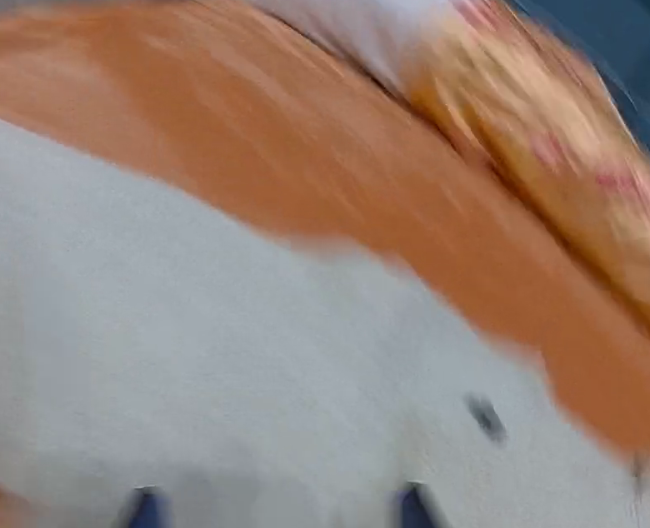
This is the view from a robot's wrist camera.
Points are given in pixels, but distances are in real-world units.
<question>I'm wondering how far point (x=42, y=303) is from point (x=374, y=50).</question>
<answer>Approximately 66.1 cm.</answer>
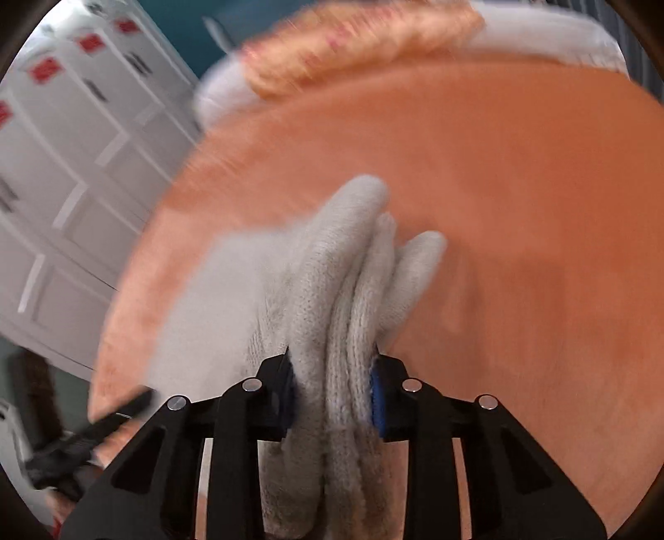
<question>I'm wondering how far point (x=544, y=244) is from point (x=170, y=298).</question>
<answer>Approximately 49.3 cm.</answer>
